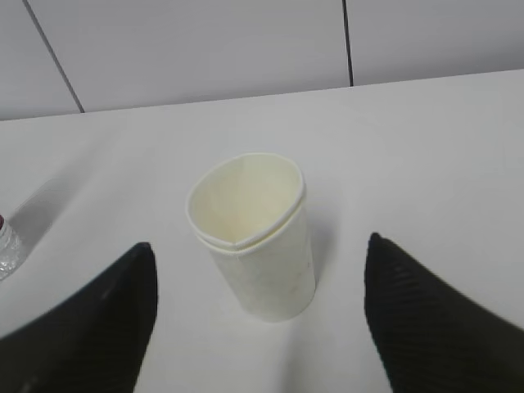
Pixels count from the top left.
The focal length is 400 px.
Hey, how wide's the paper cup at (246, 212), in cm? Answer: Probably around 6.0cm.
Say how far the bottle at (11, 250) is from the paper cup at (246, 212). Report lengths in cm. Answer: Approximately 23.4cm.
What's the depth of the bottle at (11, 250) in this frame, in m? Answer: Roughly 0.352m from the viewpoint.
